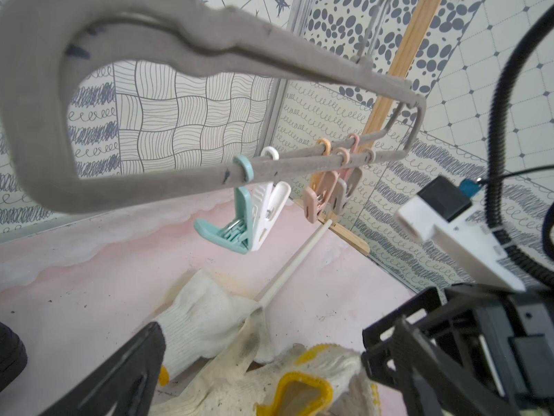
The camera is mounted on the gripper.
Measured from the camera, the farther of the spot at x=223, y=125 and the spot at x=429, y=49 is the spot at x=223, y=125.
The depth at the spot at x=377, y=185 is 0.55m.
Measured from the camera, the spot at x=408, y=185 is 0.51m away.
Looking through the camera, the spot at x=82, y=354 is about 0.26m away.
The camera sees the spot at x=167, y=319 at a depth of 0.29m.
Seen from the camera, the spot at x=538, y=233 lies at a depth of 0.41m.
The distance of the spot at x=429, y=49 from the spot at x=223, y=125 is about 0.44m.
